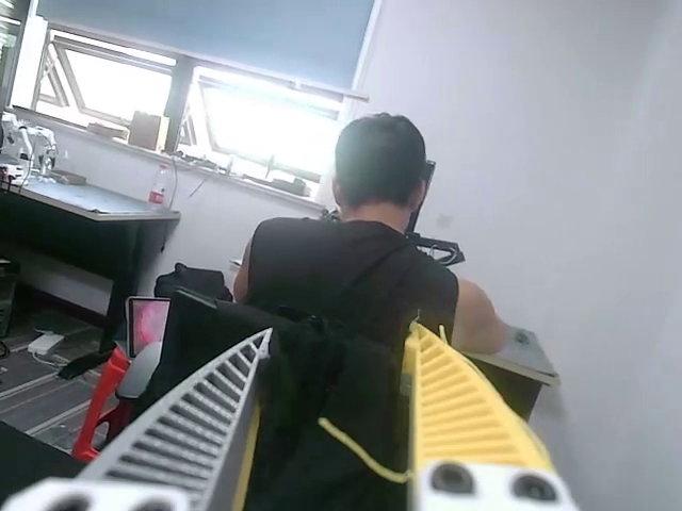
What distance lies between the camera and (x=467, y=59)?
2.247 metres

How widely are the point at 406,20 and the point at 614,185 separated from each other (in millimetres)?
1214

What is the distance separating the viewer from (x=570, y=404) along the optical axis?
1.844 meters

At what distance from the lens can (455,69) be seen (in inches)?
89.12

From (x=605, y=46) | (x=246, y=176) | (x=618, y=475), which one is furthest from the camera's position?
(x=246, y=176)

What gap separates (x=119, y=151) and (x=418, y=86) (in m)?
1.725

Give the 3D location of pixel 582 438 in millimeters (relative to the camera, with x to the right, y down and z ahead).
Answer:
(904, 673, 1733)

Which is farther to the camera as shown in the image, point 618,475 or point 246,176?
point 246,176

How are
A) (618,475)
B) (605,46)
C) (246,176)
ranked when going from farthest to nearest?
(246,176) → (605,46) → (618,475)

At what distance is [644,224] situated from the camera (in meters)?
1.743

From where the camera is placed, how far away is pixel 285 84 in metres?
2.556

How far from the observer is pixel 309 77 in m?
2.509

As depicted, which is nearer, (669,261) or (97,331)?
(669,261)

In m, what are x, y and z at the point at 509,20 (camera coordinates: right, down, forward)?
(0.813, -1.035, 2.186)

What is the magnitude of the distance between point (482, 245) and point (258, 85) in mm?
1441

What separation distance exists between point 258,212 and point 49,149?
1.156m

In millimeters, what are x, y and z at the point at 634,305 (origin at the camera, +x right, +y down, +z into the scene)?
(1051, 189, 1669)

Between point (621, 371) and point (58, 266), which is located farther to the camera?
point (58, 266)

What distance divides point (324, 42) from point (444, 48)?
2.017 feet

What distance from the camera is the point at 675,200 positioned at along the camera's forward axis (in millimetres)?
1631

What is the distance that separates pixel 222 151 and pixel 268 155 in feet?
0.897

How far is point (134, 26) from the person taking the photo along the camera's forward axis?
2746 mm

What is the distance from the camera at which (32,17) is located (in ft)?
9.052
